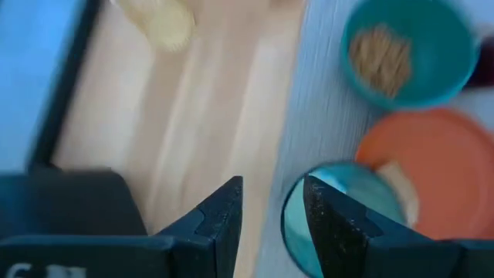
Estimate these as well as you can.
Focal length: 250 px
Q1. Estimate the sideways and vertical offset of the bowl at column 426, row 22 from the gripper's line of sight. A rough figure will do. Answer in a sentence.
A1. That's 211 millimetres right and 91 millimetres up.

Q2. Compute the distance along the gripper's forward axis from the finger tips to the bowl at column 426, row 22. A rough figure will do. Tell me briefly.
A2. Approx. 246 millimetres.

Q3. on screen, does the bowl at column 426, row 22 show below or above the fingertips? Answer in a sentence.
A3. The bowl at column 426, row 22 appears above the fingertips in the 2D image.

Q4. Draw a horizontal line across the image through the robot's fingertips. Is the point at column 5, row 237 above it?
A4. No.

